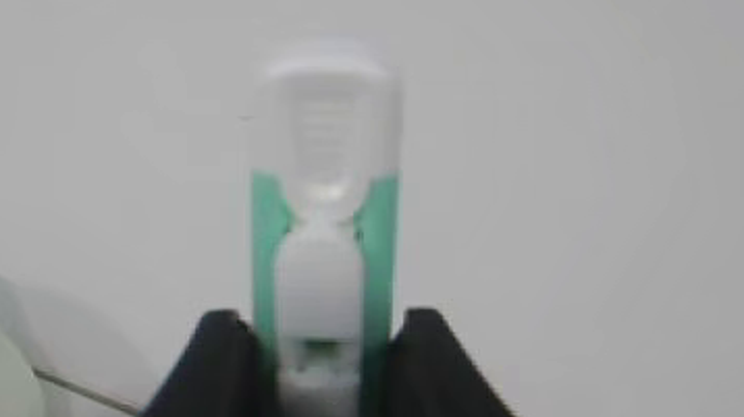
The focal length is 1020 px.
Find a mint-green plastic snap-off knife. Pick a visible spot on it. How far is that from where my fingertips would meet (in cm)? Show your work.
Where the fingertips would meet: at (313, 341), depth ≈ 12.1 cm
Mint-green plastic snap-off knife: at (327, 123), depth ≈ 10.6 cm
Ahead = object depth - fingertip depth = 10.6 - 12.1 = -1.5 cm
Right of the fingertips ≈ 0.2 cm
Down from the fingertips ≈ -2.6 cm
Total distance = √(ahead² + right² + down²) = √((-1.5)² + 0.2² + (-2.6)²) = 3.0 cm
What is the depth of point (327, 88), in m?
0.105
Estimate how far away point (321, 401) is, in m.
0.108
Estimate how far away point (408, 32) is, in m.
0.556
